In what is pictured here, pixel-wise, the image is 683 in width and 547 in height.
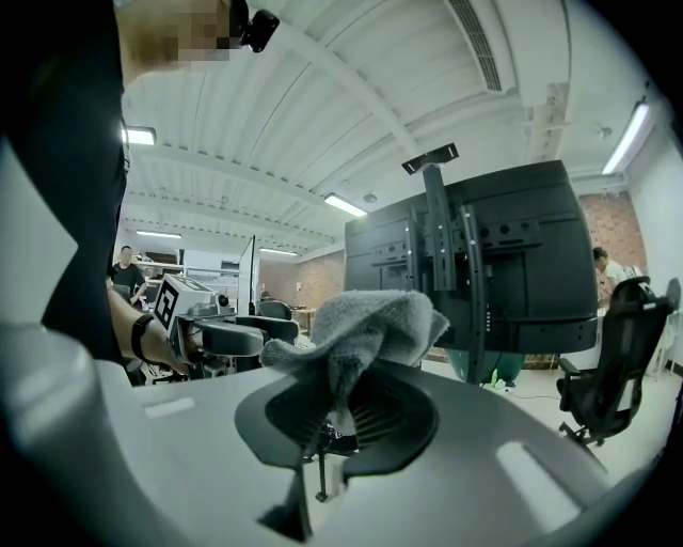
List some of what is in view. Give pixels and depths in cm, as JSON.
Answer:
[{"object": "stand", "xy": [474, 267], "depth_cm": 40.9}, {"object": "cloth", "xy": [363, 319], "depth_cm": 8.5}]

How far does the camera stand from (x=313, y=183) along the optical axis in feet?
7.544

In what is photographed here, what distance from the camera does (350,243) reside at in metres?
1.007

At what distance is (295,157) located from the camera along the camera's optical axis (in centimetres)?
175.8

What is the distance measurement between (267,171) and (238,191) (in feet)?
2.568

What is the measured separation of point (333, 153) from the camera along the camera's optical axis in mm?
1721

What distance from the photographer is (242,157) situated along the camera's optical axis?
63.95 inches

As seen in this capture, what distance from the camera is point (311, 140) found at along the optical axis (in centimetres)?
151.3

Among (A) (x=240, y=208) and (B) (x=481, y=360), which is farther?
(A) (x=240, y=208)

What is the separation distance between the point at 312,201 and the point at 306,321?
11.247 ft

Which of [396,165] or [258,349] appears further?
[396,165]

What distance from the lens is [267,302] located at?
939mm

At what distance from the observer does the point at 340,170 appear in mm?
2033

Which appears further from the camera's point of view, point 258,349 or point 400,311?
point 258,349

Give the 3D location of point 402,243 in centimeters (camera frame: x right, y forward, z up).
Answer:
(25.2, 64.8, 13.1)

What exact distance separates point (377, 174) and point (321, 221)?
5.943 ft

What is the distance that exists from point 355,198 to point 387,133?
135.8cm

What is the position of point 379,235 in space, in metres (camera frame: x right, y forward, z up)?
(0.199, 0.852, 0.211)
